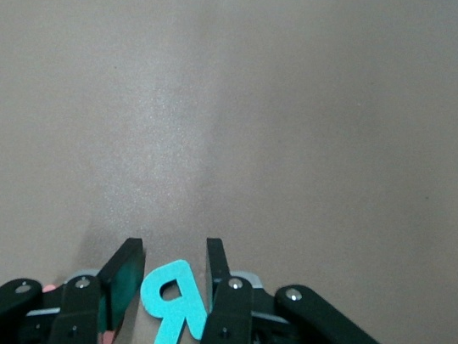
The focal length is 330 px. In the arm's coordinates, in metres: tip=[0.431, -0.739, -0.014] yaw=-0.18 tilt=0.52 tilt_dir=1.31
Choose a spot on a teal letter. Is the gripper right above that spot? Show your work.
Teal letter: pixel (187, 307)
Spot straight below the gripper: (172, 268)
Offset right in the image ≈ 0.007 m
Offset up in the image ≈ -0.018 m
Image right, in the arm's axes = (cos(yaw), sin(yaw)) = (cos(-0.18), sin(-0.18)) = (0.984, -0.179)
Image up, in the arm's axes = (-sin(yaw), cos(yaw)) = (0.179, 0.984)
Move = offset right × image right + offset up × image up = 0.007 × (0.984, -0.179) + (-0.018) × (0.179, 0.984) = (0.004, -0.019) m
Target = tip + move = (0.431, -0.739) + (0.004, -0.019) = (0.435, -0.758) m
Length of the move = √(0.004² + (-0.019)²) = 0.019 m
Lined up (within 0.02 m)? 0.019 < 0.02, so yes
